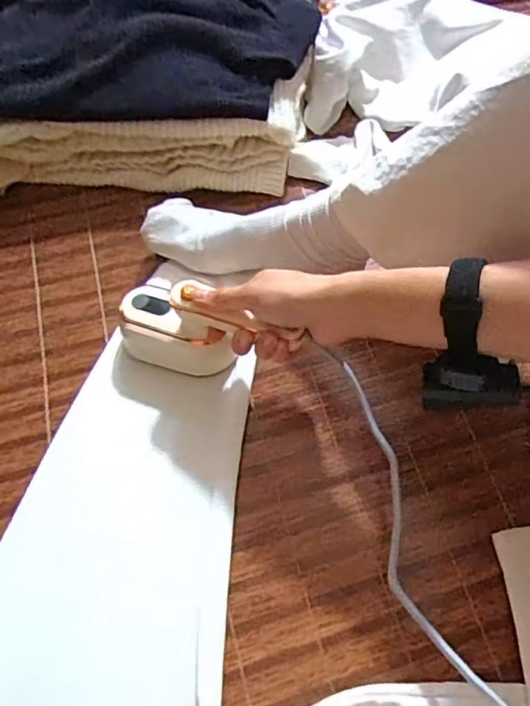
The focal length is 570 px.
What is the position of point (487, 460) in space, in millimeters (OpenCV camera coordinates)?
(206, 99, 497)

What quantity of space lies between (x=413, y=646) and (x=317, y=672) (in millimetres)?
76

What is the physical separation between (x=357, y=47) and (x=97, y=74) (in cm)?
29.4

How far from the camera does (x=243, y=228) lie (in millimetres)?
570

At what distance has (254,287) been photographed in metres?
0.452

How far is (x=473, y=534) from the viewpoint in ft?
1.538

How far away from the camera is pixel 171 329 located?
0.534m

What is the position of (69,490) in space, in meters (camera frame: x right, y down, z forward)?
(-0.166, 0.121, 0.528)

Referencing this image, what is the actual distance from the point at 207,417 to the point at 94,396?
10.9 cm

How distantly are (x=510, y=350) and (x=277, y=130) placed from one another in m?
0.398

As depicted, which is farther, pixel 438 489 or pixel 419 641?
pixel 438 489

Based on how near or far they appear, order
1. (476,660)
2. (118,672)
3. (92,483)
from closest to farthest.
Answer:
(476,660), (118,672), (92,483)

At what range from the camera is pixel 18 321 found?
618mm

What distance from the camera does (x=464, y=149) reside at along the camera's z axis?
38.4 cm

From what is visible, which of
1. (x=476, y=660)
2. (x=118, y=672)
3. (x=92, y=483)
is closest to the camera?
(x=476, y=660)

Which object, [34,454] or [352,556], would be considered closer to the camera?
[352,556]

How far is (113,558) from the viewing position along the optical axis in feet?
1.668

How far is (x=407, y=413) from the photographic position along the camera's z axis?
0.524m

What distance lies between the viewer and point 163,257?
63.0 cm

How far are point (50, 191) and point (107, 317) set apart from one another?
7.36 inches

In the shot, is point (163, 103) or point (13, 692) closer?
point (13, 692)

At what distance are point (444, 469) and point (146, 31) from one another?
22.52 inches

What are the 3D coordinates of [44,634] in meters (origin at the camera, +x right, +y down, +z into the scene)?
(-0.169, 0.223, 0.477)
